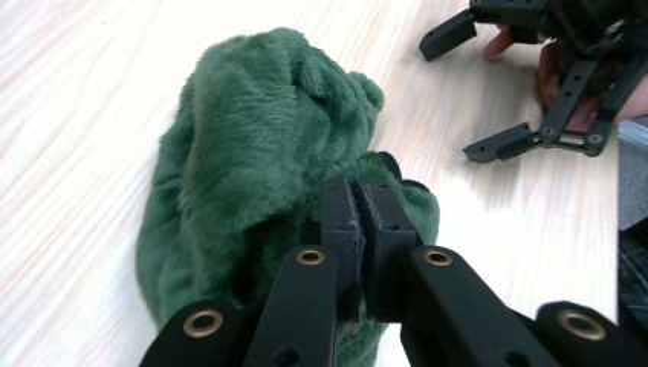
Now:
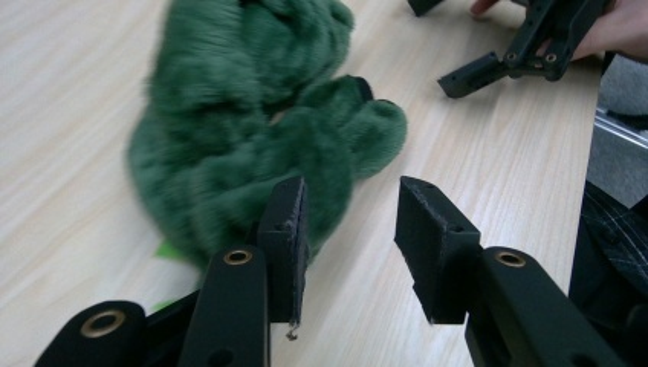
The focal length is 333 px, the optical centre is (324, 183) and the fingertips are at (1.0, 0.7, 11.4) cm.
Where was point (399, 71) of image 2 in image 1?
[417, 131]
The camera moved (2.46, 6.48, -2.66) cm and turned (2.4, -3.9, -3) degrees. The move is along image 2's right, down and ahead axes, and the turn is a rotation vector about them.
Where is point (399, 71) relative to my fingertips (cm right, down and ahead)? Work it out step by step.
In image 1: (417, 131)
Lens distortion: small
Corrected for the turn = (417, 131) rotated by (-2.4, 3.9, 3) degrees = (444, 150)
Parallax in y = 150 - 71 = 79 px
Pixels from centre = 150 - 183 = -33 px
Depth = (focal length * move down - pixels from centre * move ahead) / parallax = (333 * 6.48 - (-33) * (-2.66)) / 79 = (2157.84 - 87.78) / 79 = 2070.06 / 79 = 26.2 cm
Right of the camera = (x - centre x) * depth / focal length = (399 - 324) * 26.2 / 333 = 5.9 cm
Down from the camera = (y - centre y) * depth / focal length = (71 - 183) * 26.2 / 333 = -8.8 cm
From the fingertips = (right, down, depth) - fingertips = (5.9, -8.8, 26.2) - (1.0, 0.7, 11.4) = (4.9, -9.5, 14.8) cm
Between the fingers? no
